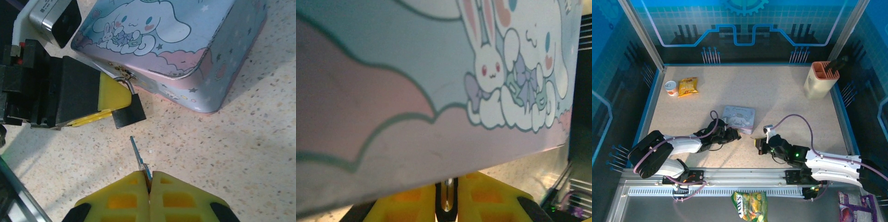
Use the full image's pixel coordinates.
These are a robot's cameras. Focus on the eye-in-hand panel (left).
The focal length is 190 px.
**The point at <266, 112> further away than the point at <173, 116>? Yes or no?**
No.

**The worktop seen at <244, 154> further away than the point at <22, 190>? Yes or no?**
No.

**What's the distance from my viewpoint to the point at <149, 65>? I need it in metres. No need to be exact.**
About 0.15m from the camera.

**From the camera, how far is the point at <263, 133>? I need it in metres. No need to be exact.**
It's 0.15m away.

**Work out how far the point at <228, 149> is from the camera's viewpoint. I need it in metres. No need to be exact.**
That's 0.16m.

